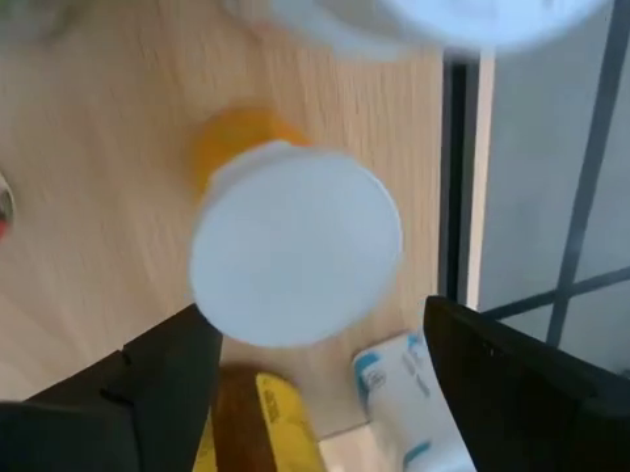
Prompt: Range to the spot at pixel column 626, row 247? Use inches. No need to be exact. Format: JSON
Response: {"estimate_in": 61}

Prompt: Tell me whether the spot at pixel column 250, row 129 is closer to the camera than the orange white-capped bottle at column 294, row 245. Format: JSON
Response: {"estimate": false}

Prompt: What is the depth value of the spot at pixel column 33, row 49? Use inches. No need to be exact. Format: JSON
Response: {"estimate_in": 4}

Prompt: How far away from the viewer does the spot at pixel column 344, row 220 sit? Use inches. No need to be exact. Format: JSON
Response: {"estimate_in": 3}

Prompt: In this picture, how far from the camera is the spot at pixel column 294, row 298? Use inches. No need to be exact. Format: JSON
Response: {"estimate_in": 3}

